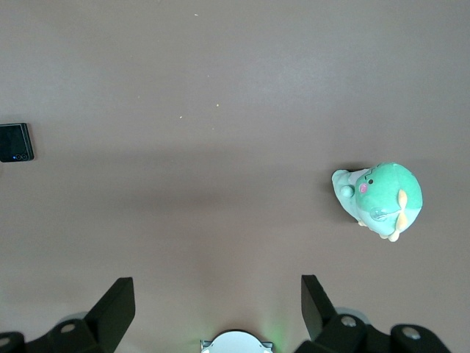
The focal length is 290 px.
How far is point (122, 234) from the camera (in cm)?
68.3
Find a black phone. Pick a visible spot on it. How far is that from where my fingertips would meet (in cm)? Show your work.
Where the fingertips would meet: pixel (218, 281), depth: about 16.4 cm
Black phone: pixel (15, 143), depth: about 62.4 cm
Forward = object depth - fingertip depth = 62.4 - 16.4 = 46.0 cm
Right of the fingertips: about -47.9 cm
Down from the fingertips: about -13.6 cm
Distance = sqrt(forward^2 + right^2 + down^2) = sqrt(46.0^2 + (-47.9)^2 + (-13.6)^2) = 67.8 cm
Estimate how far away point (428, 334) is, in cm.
9.3
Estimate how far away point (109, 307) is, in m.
0.120
